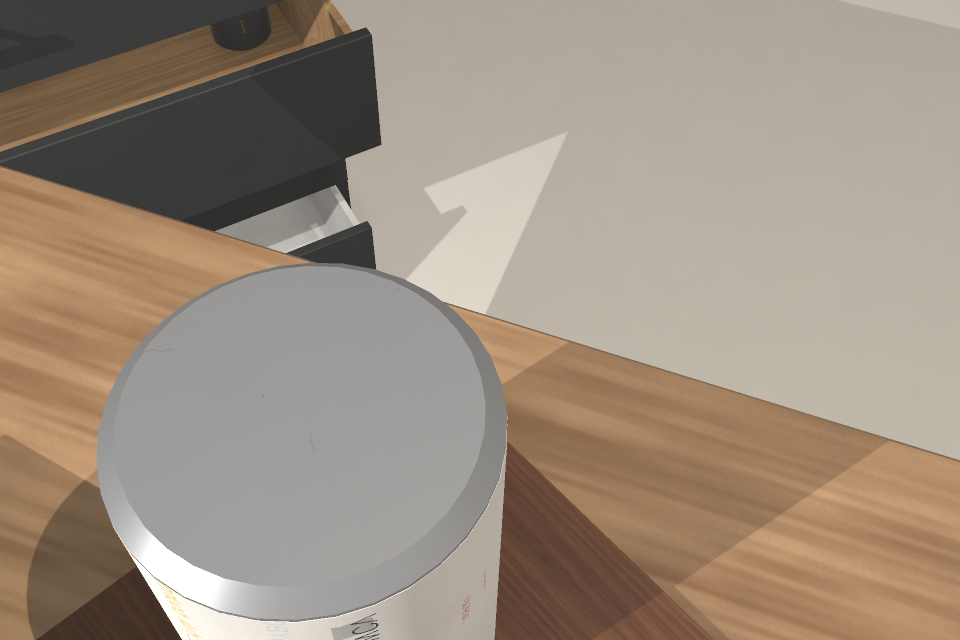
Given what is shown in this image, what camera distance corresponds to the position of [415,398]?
0.199 meters

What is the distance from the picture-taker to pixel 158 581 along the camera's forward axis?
0.602 feet

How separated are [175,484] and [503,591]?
0.128 m

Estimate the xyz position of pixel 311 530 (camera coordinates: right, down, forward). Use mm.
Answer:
(-28, 35, 184)

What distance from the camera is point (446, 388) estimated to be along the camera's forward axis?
0.657ft

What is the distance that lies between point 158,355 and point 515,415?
14.3 centimetres

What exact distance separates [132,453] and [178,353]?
0.021 m

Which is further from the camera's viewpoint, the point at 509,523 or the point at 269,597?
the point at 509,523

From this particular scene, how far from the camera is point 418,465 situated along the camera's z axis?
0.191m

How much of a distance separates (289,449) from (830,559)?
0.572 ft

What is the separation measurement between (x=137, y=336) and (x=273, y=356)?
0.154 meters

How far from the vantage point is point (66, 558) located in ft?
0.981

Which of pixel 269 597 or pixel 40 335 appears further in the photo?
pixel 40 335

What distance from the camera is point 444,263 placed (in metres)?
1.425

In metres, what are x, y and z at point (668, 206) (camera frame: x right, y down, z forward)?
(0.254, -0.153, 1.486)

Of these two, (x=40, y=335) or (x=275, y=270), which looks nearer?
(x=275, y=270)

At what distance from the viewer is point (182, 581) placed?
0.181m

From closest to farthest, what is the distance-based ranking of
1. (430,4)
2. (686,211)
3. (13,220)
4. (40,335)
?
(40,335) < (13,220) < (686,211) < (430,4)

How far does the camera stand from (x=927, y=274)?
142.3 cm

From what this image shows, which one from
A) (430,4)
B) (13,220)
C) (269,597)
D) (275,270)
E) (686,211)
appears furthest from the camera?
(430,4)

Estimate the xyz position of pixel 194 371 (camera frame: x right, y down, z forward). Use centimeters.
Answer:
(-5.2, 0.9, 20.2)

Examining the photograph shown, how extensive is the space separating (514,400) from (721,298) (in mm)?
1109

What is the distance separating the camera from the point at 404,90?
161.1cm
